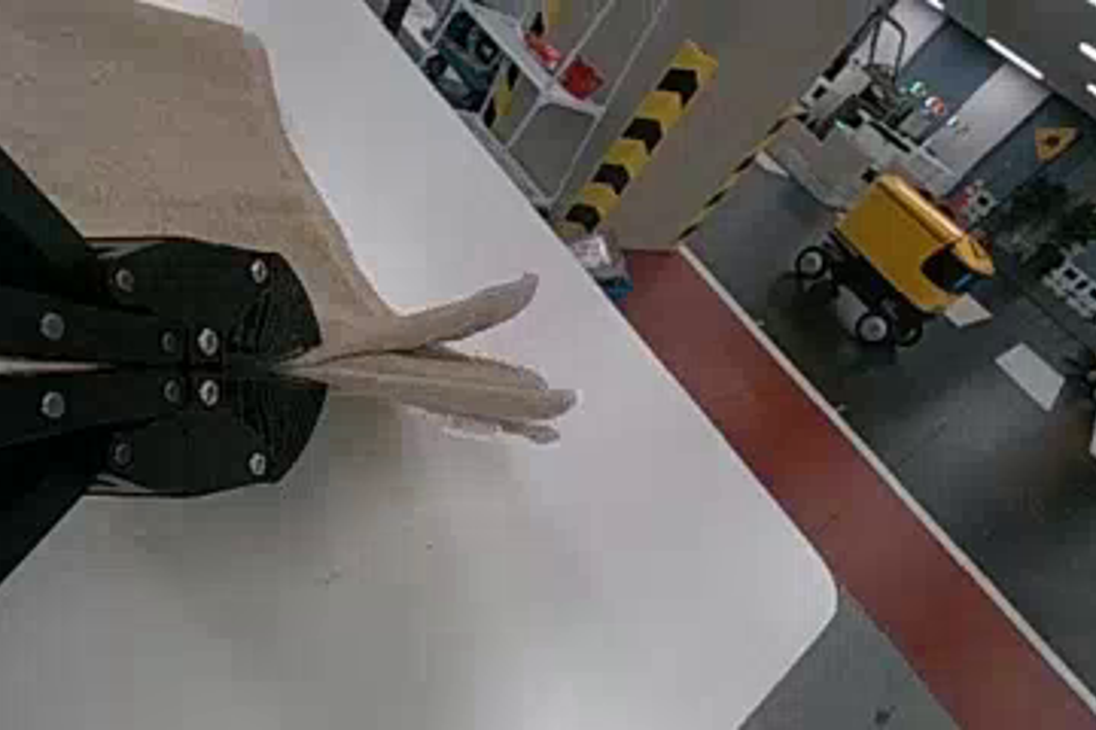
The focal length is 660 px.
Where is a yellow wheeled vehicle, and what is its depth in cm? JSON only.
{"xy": [899, 260], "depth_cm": 352.2}
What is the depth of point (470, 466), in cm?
33.1
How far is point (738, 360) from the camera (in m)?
2.659
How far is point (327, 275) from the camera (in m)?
0.346
